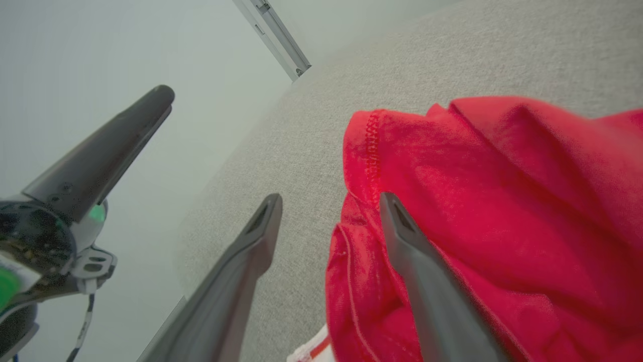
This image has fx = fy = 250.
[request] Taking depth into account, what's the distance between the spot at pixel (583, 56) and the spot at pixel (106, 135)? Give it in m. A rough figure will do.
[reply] About 0.29m apart.
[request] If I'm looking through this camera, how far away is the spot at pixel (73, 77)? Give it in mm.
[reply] It's roughly 509mm from the lens.
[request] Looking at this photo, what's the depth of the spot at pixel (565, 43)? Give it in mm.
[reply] Approximately 167mm.
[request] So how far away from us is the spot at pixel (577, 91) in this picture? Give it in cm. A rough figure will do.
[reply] Somewhere near 14cm.
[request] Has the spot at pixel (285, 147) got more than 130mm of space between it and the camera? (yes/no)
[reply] yes
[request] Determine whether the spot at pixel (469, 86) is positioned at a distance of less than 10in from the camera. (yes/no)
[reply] yes
